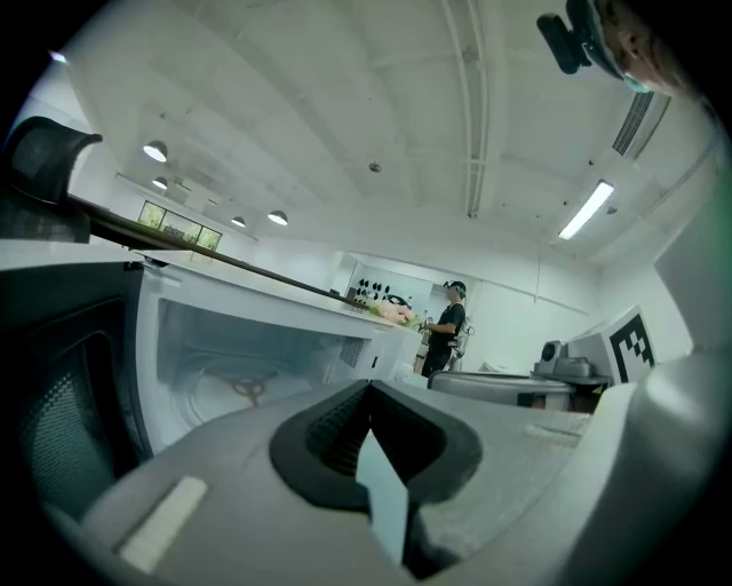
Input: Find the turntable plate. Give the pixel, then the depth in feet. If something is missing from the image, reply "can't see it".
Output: 235,395, 0.7 feet
